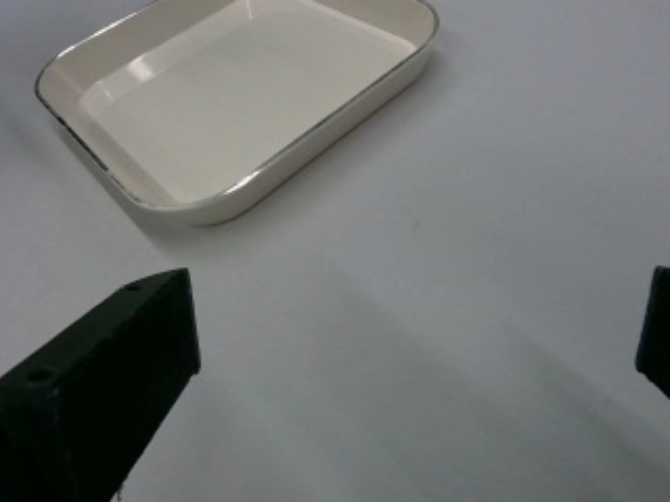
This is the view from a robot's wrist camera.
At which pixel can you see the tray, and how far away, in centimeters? 340,116, 16.9 centimetres
